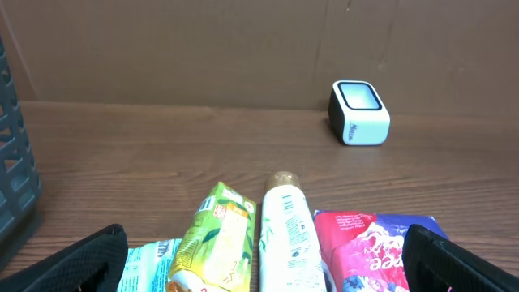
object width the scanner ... 11 centimetres.
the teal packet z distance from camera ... 24 centimetres.
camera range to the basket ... 25 centimetres.
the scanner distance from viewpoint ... 48 centimetres.
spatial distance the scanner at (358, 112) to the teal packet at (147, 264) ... 41 centimetres.
